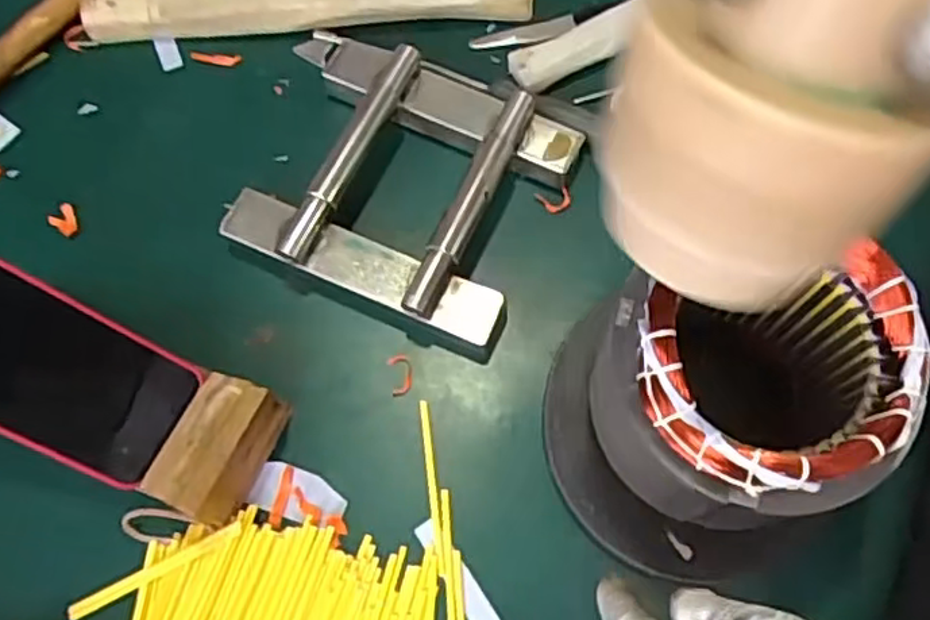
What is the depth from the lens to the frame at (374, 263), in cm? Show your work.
Edges: (293, 50), (570, 179)
True size across the line of sight ≈ 21.2 cm
Apparent size = √((570 − 293)² + (179 − 50)²) = 306 px
Focal length ≈ 800 px
Depth = focal length × true size ÷ apparent size = 800 × 21.2 ÷ 306 = 55.4 cm
